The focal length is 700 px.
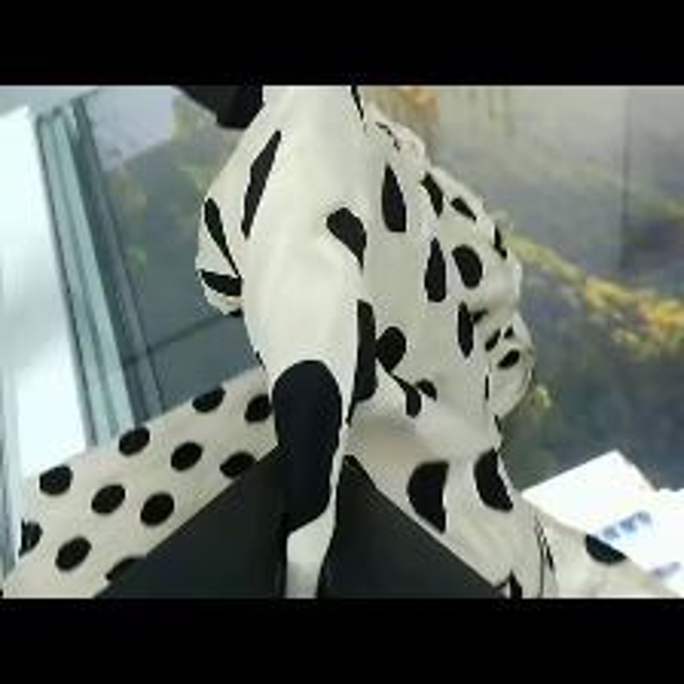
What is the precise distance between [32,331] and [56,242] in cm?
13.4

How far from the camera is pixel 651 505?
439 millimetres

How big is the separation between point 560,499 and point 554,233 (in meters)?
0.244

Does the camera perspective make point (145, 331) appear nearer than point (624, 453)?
No

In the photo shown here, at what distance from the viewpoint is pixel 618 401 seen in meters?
0.481

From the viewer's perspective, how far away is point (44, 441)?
0.637 metres

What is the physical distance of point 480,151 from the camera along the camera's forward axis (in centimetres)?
67.8

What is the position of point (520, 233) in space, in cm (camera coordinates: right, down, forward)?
(19.2, -12.5, 59.8)

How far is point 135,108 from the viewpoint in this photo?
0.934 meters

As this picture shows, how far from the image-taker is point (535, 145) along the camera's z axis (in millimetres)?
660

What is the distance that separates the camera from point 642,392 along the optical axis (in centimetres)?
47.8

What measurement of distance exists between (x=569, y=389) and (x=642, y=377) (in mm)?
48

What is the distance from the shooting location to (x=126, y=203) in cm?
81.2

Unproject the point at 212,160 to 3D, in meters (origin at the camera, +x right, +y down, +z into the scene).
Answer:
(-0.096, -0.252, 0.806)

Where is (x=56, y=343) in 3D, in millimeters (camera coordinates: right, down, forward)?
(-243, -37, 711)

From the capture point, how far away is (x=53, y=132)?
96.8cm

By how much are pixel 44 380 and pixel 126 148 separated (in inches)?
13.99

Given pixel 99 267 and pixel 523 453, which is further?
pixel 99 267

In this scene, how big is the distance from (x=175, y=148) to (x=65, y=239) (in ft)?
0.566

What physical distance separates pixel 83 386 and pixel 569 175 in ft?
1.591
